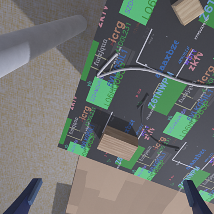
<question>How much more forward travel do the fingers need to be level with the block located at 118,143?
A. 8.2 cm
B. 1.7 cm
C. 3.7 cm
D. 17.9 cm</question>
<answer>D</answer>
